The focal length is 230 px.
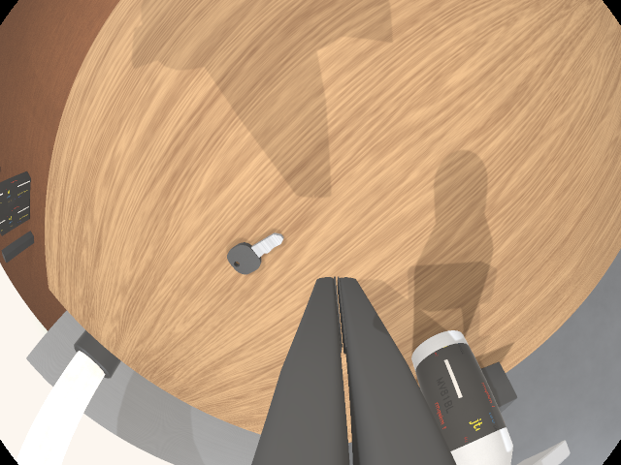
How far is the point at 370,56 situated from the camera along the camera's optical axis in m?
0.09

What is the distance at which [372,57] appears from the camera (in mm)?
87

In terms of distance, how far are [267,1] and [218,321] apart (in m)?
0.21

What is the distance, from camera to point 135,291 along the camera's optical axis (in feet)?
0.52

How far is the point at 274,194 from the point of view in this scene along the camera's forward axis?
0.390 feet

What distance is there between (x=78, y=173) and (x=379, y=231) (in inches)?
8.92

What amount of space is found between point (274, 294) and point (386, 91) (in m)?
0.14

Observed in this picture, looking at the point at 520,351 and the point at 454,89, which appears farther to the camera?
the point at 520,351

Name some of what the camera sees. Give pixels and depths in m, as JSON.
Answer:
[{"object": "key", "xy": [251, 253], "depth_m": 0.131}, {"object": "bottle", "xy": [462, 401], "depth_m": 0.105}]

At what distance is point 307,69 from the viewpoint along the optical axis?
0.09 meters

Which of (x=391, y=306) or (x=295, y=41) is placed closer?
(x=295, y=41)

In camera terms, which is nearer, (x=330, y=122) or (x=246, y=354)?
(x=330, y=122)

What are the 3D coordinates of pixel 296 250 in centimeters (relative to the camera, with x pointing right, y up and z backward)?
(-0.8, -1.0, -13.3)

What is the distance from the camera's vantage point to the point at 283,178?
115 millimetres

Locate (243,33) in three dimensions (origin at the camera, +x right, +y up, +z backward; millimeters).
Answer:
(-34, 99, -82)

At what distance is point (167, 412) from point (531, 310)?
659 mm

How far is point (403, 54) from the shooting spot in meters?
0.09

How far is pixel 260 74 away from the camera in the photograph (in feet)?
0.30
